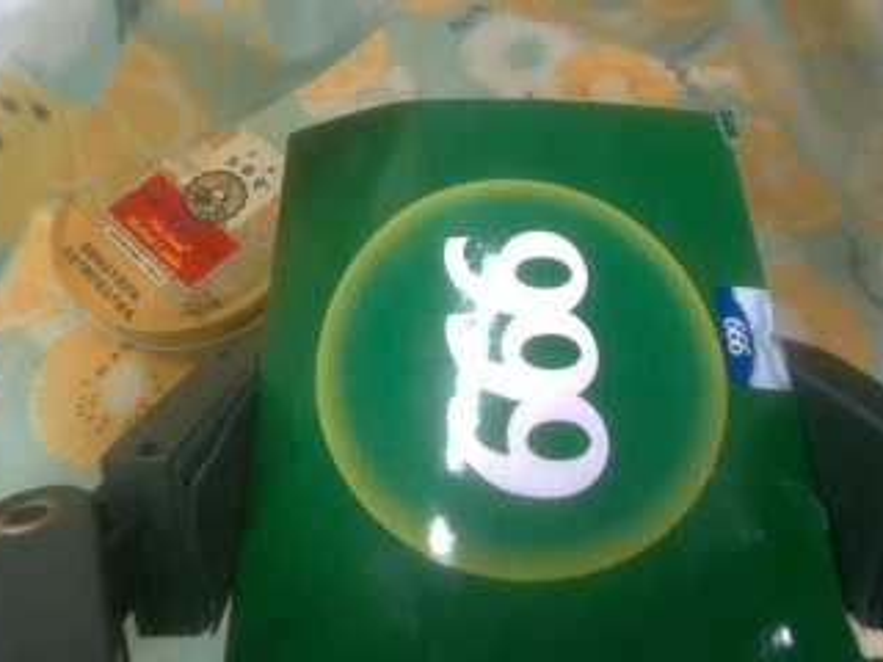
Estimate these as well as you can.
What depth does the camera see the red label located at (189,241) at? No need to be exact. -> 7 inches
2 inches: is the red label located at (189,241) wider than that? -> no
